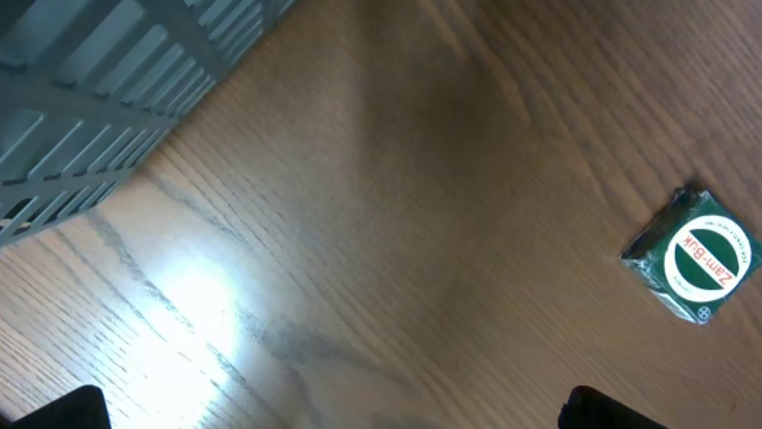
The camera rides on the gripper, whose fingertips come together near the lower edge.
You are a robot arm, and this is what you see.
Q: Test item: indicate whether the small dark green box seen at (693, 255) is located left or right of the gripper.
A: right
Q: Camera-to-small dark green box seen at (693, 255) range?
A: 298 millimetres
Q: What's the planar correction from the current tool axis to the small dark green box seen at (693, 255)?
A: right: 232 millimetres and down: 63 millimetres
